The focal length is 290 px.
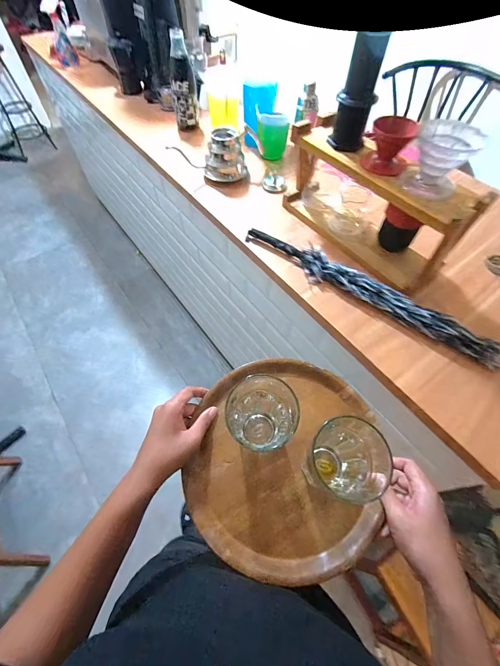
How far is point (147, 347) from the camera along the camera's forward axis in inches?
67.12

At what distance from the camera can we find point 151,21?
1054 millimetres

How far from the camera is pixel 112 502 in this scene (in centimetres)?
36.1

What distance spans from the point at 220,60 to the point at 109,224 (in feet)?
3.949

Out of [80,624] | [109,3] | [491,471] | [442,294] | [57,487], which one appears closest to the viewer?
[80,624]

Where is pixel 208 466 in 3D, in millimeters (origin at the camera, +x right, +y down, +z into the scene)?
(-62, 197, 433)

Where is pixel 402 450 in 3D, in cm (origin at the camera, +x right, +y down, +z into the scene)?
(34.6, 26.8, 66.5)

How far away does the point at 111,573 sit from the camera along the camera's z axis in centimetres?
35.7

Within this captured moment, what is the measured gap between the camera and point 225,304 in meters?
1.182

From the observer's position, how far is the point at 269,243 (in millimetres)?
754

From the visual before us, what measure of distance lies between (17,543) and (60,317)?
45.57 inches

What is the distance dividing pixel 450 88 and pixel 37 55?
2.109 meters

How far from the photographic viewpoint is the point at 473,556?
2.906ft

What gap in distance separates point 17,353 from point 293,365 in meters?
1.851

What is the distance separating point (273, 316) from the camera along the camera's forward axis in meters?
0.875

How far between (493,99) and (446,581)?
2.778m

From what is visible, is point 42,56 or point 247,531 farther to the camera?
point 42,56

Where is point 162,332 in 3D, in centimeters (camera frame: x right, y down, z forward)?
(-51.5, -0.4, 172.9)

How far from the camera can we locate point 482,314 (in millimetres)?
658

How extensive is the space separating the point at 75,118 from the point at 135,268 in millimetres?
871

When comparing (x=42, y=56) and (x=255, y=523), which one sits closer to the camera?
(x=255, y=523)

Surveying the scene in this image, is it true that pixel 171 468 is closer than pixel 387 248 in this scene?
Yes

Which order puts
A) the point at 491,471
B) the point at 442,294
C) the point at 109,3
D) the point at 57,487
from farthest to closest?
the point at 57,487, the point at 109,3, the point at 442,294, the point at 491,471
